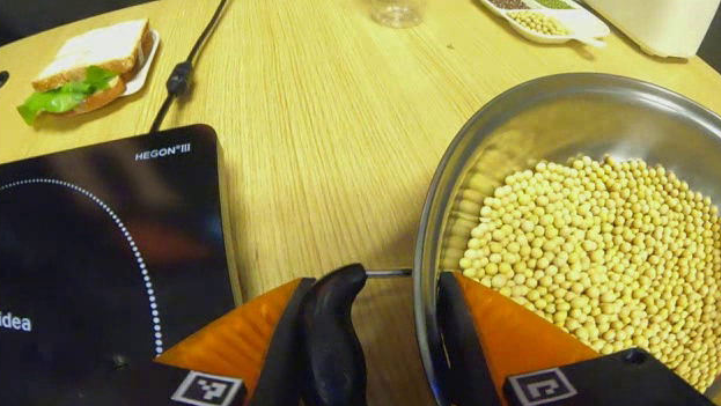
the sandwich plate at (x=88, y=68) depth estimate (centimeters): 25
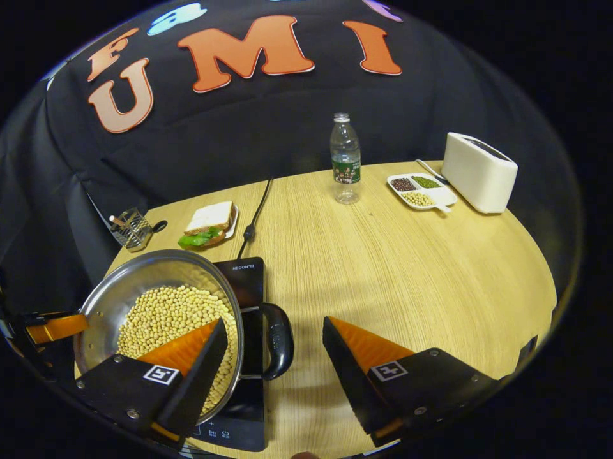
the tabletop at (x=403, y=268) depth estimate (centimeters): 29
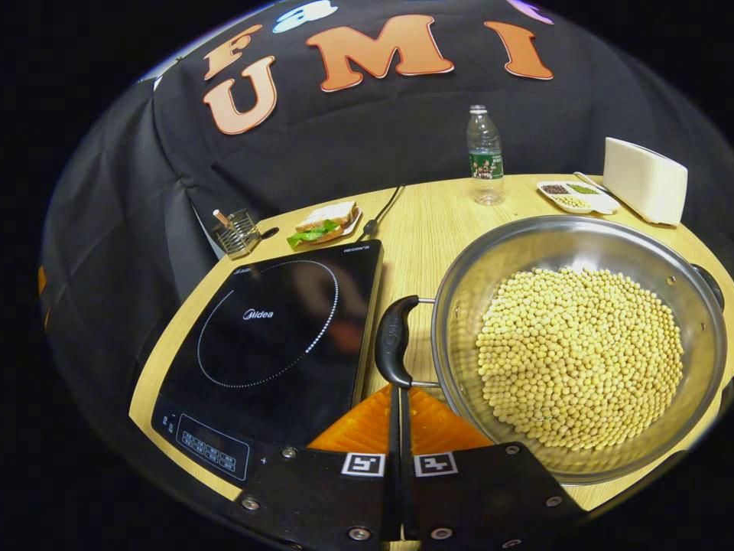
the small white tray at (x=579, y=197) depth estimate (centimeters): 30
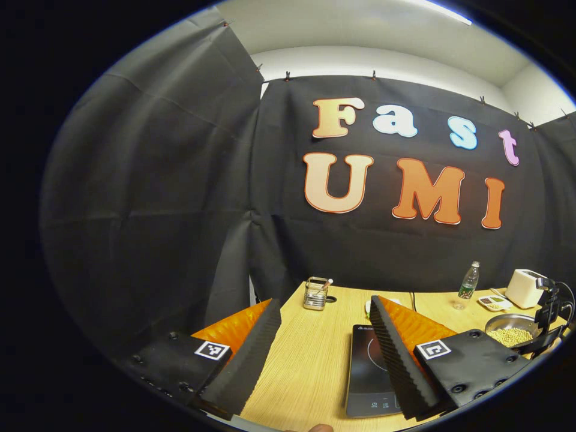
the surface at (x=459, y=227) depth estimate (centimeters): 63
